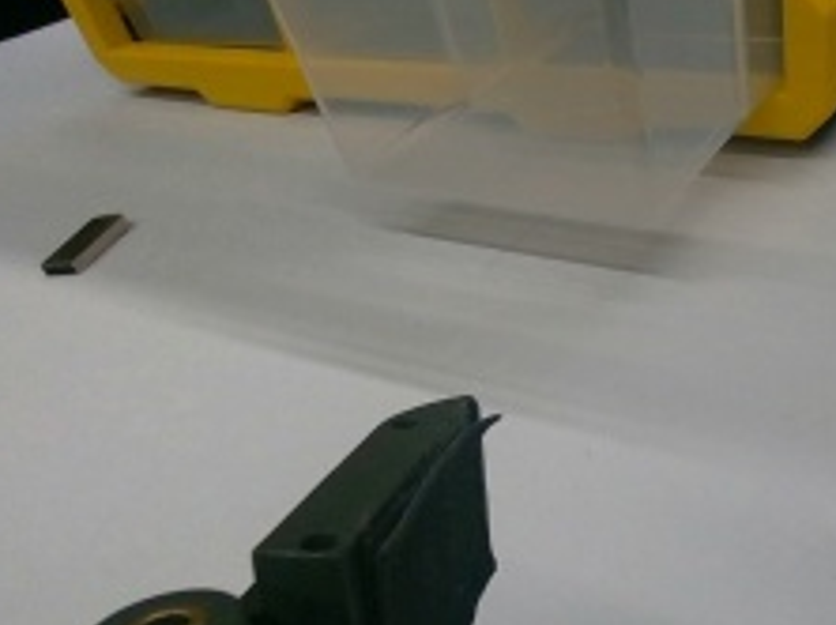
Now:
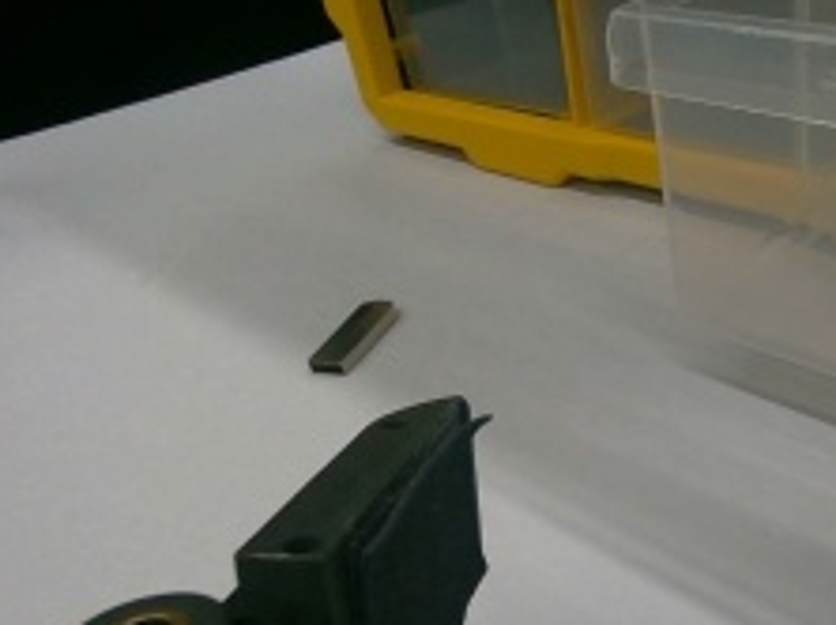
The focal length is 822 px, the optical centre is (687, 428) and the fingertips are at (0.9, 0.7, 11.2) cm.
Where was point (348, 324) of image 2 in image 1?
[79, 234]
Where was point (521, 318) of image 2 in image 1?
[242, 213]
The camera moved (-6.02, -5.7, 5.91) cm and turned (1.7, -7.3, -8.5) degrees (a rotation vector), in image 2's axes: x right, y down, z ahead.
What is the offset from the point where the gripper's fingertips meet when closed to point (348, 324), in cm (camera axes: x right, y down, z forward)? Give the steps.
In image 1: (79, 234)
Lens distortion: small
With the camera's turn undone = (79, 234) rotated by (-1.7, 7.3, 8.5) degrees = (261, 201)
Parallax in y = 201 - 324 = -123 px
Pixels from centre = 201 - 428 = -227 px
Depth = (focal length * move down - pixels from centre * move ahead) / parallax = (822 * (-5.7) - (-227) * 5.91) / (-123) = (-4685.4 - (-1341.57)) / (-123) = -3343.83 / (-123) = 27.2 cm
Right of the camera = (x - centre x) * depth / focal length = (348 - 687) * 27.2 / 822 = -11.2 cm
Down from the camera = (y - centre y) * depth / focal length = (324 - 428) * 27.2 / 822 = -3.4 cm
Offset = (right, down, depth) - fingertips = (-11.2, -3.4, 27.2) - (0.9, 0.7, 11.2) = (-12.1, -4.1, 16.0) cm
Between the fingers? no
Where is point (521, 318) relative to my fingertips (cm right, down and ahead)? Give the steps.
In image 1: (242, 213)
Lens distortion: small
With the camera's turn undone = (242, 213) rotated by (-1.7, 7.3, 8.5) degrees = (404, 198)
Parallax in y = 198 - 318 = -120 px
Pixels from centre = 198 - 428 = -230 px
Depth = (focal length * move down - pixels from centre * move ahead) / parallax = (822 * (-5.7) - (-230) * 5.91) / (-120) = (-4685.4 - (-1359.3)) / (-120) = -3326.1 / (-120) = 27.7 cm
Right of the camera = (x - centre x) * depth / focal length = (521 - 687) * 27.7 / 822 = -5.6 cm
Down from the camera = (y - centre y) * depth / focal length = (318 - 428) * 27.7 / 822 = -3.7 cm
Offset = (right, down, depth) - fingertips = (-5.6, -3.7, 27.7) - (0.9, 0.7, 11.2) = (-6.5, -4.4, 16.5) cm
Between the fingers? no
